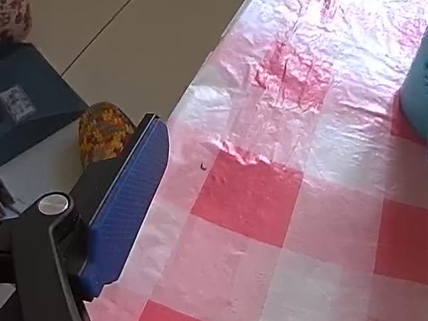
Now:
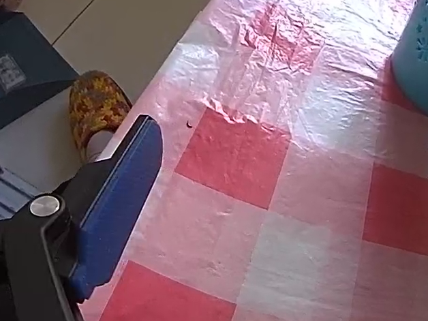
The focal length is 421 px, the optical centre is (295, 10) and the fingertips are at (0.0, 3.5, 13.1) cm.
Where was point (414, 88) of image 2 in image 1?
[422, 122]
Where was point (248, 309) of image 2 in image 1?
out of view
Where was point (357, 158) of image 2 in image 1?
[367, 195]
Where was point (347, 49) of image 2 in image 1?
[356, 85]
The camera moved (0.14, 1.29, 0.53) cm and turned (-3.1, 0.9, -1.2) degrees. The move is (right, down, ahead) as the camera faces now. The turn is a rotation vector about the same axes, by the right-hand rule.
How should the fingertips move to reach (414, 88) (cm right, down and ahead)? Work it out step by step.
In image 1: (422, 122)
Lens distortion: too large to triangulate
Estimated depth ≈ 30.1 cm
Right of the camera ≈ 8.8 cm
Down from the camera ≈ 5.8 cm
Offset = (right, down, depth) - fingertips = (8.8, 5.8, 30.1) - (0.0, 3.5, 13.1) = (8.8, 2.3, 17.0) cm
Between the fingers? no
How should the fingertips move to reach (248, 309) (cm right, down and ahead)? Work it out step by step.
In image 1: out of view, so can't triangulate
Estimated depth ≈ 16.2 cm
Right of the camera ≈ -2.3 cm
Down from the camera ≈ 14.2 cm
Offset = (right, down, depth) - fingertips = (-2.3, 14.2, 16.2) - (0.0, 3.5, 13.1) = (-2.3, 10.7, 3.1) cm
Between the fingers? no
